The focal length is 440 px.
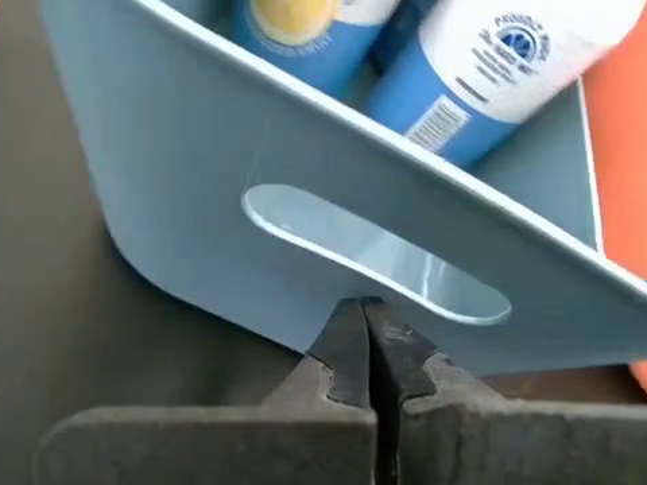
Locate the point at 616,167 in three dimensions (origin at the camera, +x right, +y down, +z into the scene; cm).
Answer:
(15.8, -4.0, 24.1)

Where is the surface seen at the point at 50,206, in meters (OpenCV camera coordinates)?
(-0.100, -0.013, 0.157)

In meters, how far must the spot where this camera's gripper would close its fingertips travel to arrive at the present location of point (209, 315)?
0.07

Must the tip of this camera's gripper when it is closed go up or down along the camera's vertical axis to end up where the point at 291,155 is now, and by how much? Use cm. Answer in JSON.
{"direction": "up", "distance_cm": 3.5}

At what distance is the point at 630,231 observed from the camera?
0.780 feet

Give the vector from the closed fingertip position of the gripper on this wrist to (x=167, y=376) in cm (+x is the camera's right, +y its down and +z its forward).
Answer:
(-5.9, 2.6, 3.7)

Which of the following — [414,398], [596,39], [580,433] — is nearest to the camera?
[580,433]

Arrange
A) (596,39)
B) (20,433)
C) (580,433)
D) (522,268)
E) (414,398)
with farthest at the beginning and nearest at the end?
1. (596,39)
2. (20,433)
3. (522,268)
4. (414,398)
5. (580,433)

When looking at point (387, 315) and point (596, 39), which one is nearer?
point (387, 315)

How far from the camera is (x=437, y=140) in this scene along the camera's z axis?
0.18m

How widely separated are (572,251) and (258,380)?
114 mm

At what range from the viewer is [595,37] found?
0.14m

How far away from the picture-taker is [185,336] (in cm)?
15.5

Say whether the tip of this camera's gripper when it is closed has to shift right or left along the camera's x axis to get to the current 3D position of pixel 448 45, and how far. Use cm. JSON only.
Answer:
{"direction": "right", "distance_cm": 3.8}

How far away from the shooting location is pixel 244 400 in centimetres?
15.4

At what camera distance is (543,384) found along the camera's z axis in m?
0.22

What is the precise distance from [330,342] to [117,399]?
0.09m

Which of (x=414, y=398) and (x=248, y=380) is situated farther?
(x=248, y=380)

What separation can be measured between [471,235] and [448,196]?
12 mm

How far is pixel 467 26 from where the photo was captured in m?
0.15

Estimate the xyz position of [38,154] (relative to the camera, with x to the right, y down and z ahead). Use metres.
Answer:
(-0.110, -0.034, 0.164)

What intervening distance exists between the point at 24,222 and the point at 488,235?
15.1 cm

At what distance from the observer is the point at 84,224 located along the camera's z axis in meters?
0.16

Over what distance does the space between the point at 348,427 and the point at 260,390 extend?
0.13m

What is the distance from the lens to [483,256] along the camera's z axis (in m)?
0.09

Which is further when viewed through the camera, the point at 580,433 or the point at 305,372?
the point at 305,372

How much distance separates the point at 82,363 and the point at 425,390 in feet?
0.39
